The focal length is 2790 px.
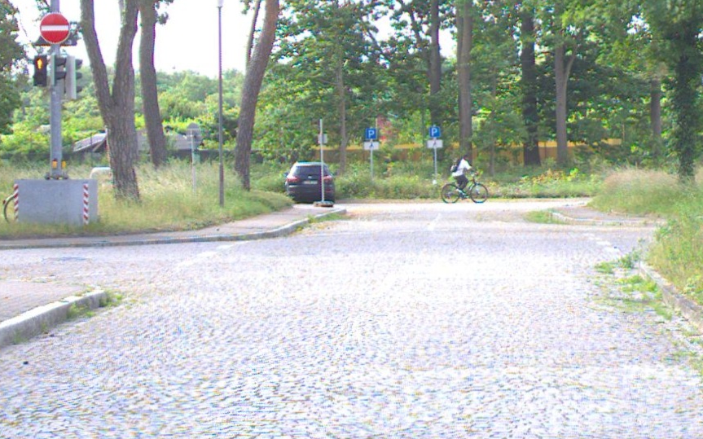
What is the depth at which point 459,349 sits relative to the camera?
2102 centimetres

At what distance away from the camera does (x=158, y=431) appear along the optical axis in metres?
15.1

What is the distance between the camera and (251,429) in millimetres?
15025

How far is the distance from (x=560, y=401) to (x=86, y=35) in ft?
127

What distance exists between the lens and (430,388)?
57.2 feet

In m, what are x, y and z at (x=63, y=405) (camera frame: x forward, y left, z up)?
(17.13, 1.75, -1.13)

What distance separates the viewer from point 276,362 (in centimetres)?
2016

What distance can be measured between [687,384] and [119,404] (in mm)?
3816

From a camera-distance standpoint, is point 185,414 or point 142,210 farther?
point 142,210

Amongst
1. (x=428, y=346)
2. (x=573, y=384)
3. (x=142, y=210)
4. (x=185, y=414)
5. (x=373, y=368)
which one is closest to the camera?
(x=185, y=414)

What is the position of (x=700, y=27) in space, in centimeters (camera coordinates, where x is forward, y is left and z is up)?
(6632, -833, 455)

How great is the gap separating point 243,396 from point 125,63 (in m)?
44.2

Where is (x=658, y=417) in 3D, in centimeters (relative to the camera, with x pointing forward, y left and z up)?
(1561, -172, -111)

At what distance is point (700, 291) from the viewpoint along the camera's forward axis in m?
29.0

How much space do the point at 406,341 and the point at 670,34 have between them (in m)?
47.3

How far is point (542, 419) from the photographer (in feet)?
50.8

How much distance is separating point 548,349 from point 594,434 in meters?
6.62

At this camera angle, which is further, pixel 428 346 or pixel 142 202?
pixel 142 202

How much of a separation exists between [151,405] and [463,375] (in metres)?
2.46

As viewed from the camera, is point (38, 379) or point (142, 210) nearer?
point (38, 379)

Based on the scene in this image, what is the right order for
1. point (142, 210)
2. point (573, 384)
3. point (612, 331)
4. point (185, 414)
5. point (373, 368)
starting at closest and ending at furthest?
point (185, 414)
point (573, 384)
point (373, 368)
point (612, 331)
point (142, 210)

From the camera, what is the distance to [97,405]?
56.1 feet

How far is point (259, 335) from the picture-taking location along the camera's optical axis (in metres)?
23.2
